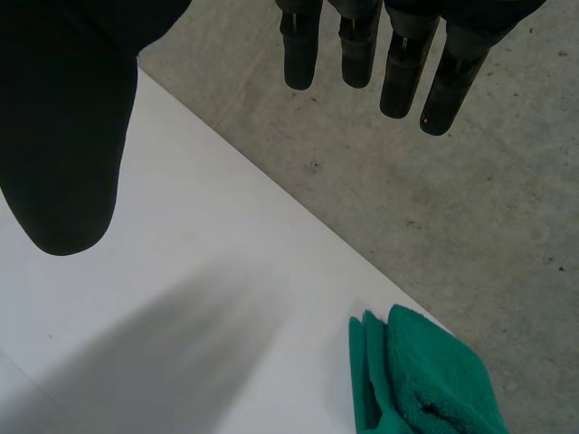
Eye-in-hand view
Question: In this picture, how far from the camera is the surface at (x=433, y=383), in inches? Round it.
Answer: 13

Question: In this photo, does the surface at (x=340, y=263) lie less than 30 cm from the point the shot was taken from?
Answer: no

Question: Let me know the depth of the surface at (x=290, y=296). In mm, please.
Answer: 409

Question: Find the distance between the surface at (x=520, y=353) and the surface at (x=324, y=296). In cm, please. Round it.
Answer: 44

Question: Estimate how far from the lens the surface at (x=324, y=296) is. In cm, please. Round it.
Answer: 46

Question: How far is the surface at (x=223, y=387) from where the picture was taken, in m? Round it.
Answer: 0.26

